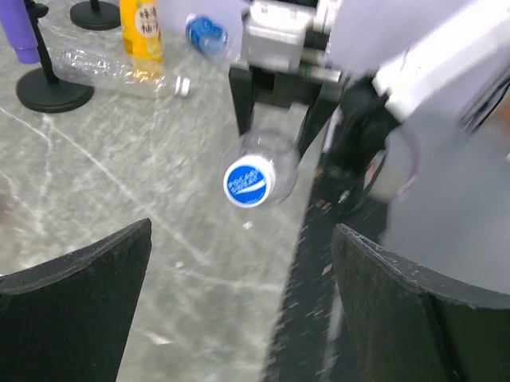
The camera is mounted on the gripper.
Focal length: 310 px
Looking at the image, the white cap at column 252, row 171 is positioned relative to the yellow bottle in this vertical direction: down.
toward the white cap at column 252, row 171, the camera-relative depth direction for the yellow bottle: closer
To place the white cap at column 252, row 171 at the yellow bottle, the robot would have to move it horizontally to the left in the image.
